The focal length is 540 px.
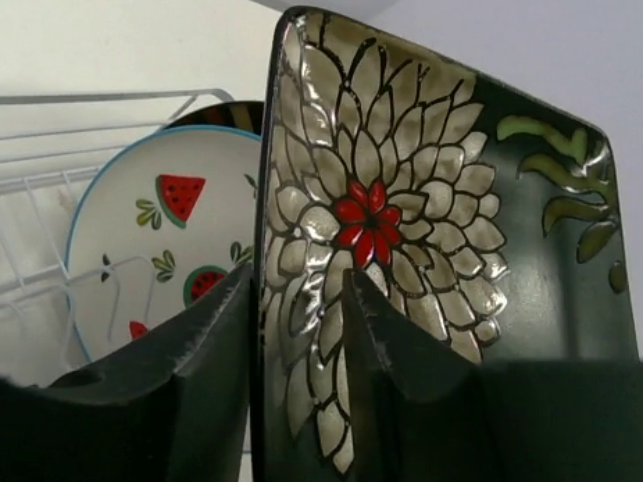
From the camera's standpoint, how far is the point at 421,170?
0.186 m

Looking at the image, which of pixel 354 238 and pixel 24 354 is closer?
pixel 354 238

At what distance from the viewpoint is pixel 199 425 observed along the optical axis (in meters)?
0.076

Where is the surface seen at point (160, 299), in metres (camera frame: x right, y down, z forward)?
(-0.104, 0.037, 0.351)

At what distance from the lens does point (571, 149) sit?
0.228 m

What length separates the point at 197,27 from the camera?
0.579m

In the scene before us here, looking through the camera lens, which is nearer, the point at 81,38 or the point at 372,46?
the point at 372,46

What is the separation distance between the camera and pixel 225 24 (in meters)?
0.623

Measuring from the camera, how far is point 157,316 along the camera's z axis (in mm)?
353

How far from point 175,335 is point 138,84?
1.445 feet

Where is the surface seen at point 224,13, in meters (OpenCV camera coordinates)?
(-0.115, -0.269, 0.627)

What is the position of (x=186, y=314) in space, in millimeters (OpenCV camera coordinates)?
(-26, 14, 107)

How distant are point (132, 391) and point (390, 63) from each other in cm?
14.2

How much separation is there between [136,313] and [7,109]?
0.567 ft

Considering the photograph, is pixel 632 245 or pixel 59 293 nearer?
pixel 59 293

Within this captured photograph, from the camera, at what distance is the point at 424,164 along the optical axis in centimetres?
18.7

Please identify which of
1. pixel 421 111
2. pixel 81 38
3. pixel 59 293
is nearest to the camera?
pixel 421 111

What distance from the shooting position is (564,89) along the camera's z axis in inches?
32.20

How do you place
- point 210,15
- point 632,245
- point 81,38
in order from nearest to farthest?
point 81,38, point 210,15, point 632,245

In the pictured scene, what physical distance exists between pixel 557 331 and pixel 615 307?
1.53 inches

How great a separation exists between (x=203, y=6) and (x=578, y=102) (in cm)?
56.7

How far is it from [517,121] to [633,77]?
0.698 metres

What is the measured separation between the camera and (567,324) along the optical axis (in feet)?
0.714
